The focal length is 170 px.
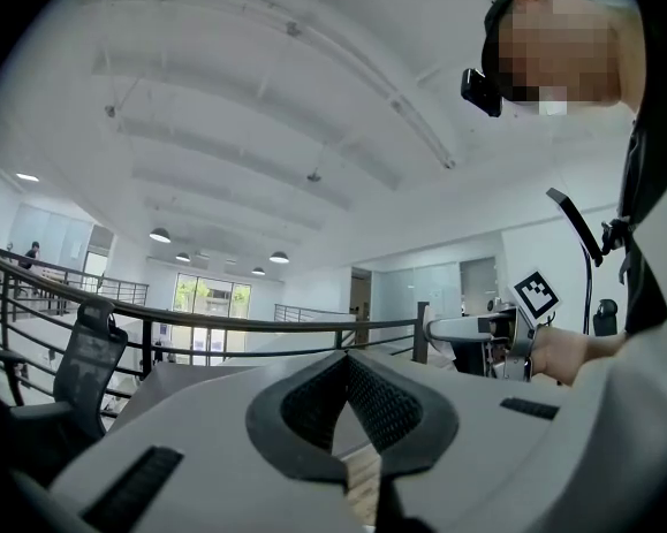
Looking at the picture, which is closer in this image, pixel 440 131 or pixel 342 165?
pixel 440 131

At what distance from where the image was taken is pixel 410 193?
120.31 inches

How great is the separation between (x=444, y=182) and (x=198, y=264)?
8476mm

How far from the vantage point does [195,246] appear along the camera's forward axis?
6.164m

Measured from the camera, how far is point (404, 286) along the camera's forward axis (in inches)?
198.03

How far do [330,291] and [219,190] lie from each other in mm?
4231

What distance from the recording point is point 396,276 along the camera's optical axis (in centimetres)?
529.6

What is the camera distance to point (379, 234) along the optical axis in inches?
140.44

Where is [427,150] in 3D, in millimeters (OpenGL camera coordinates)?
(1446, 1831, -2173)

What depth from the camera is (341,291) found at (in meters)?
4.854

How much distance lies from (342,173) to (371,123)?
132.0cm

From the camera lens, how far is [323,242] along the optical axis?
536.3cm

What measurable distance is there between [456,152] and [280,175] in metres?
3.429

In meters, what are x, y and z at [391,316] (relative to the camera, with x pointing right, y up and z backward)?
(1.812, -1.587, -5.219)

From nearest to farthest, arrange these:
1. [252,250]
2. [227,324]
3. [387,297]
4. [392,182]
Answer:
[227,324] → [392,182] → [387,297] → [252,250]

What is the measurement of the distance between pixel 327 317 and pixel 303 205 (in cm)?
309.5

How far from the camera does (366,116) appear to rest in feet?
6.636

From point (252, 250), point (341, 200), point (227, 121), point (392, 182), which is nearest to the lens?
point (227, 121)

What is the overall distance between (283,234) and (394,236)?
14.073 feet

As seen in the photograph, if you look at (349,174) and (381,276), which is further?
(381,276)

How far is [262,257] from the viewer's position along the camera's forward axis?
756.9 cm

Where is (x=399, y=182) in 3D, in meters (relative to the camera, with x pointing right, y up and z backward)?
(1.364, 1.785, -3.285)

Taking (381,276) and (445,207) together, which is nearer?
(445,207)
